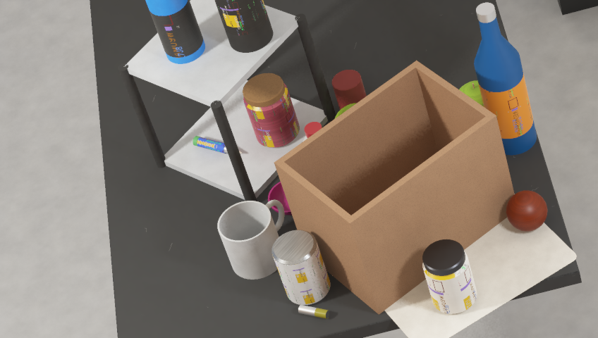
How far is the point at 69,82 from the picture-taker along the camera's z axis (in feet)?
16.897

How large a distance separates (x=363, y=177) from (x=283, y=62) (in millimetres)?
443

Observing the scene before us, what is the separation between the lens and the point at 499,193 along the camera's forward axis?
333.5 centimetres

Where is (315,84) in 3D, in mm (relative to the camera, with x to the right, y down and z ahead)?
(29, -148, 3577)

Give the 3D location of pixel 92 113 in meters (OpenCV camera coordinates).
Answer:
(-0.508, -0.138, 5.049)

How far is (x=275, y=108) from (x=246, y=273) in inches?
12.15

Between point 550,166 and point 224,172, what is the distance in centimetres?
119.5

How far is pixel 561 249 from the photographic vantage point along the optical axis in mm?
3303

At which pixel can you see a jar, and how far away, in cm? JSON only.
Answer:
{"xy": [449, 277], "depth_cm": 319.6}

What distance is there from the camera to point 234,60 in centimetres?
343.7

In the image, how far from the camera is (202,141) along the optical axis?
3633 mm

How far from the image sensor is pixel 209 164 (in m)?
3.613

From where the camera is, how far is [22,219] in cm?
484.3

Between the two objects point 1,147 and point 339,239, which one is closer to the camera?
point 339,239

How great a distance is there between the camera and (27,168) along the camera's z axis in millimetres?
4962

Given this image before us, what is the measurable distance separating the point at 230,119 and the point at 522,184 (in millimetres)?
569

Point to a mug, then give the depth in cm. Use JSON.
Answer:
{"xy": [250, 237], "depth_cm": 346.8}

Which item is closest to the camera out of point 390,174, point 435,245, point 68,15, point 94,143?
point 435,245

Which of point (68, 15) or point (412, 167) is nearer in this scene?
point (412, 167)
